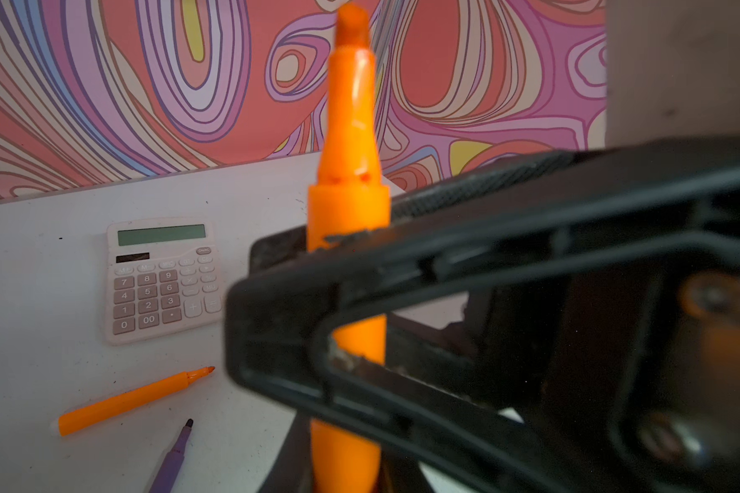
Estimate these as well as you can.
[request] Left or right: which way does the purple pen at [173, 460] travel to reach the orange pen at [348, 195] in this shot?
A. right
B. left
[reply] A.
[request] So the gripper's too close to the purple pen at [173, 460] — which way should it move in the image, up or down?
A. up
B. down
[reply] A.
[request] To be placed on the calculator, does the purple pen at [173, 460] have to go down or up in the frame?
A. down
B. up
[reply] B.
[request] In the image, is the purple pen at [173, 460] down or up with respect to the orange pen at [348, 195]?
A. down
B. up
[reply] A.
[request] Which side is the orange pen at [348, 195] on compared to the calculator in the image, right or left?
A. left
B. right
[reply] B.
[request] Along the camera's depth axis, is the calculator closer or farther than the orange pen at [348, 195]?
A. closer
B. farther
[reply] B.
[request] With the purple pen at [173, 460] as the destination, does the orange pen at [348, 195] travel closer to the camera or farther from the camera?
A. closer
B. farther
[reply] B.
